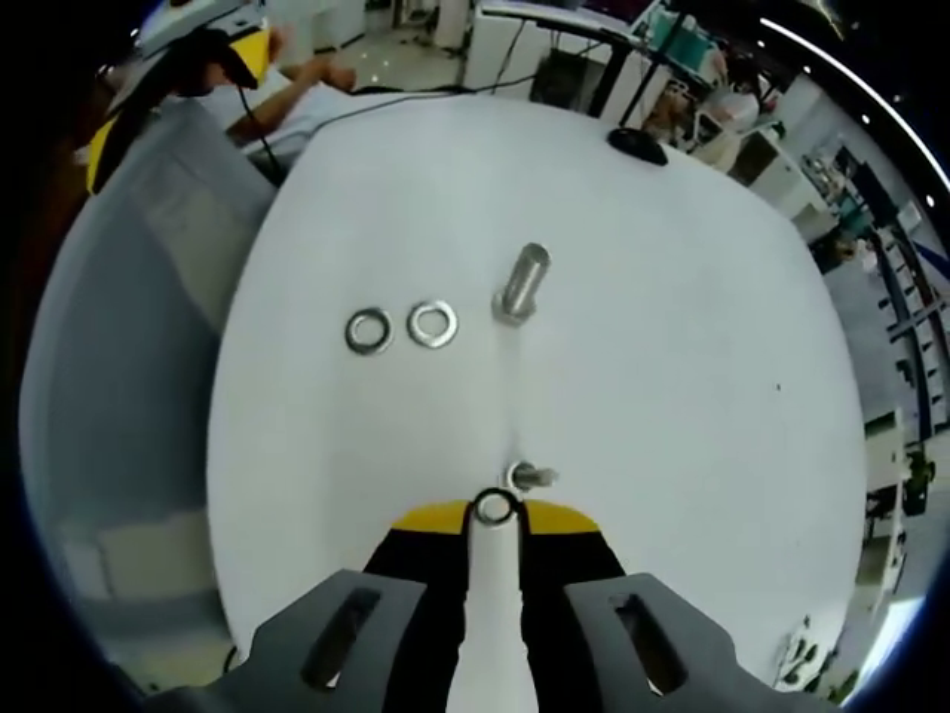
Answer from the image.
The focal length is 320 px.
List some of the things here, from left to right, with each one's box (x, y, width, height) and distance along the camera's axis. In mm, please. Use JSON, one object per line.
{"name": "silver metal bolt", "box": [493, 244, 58, 83], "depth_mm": 211}
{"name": "silver metal bolt", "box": [506, 462, 52, 30], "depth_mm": 176}

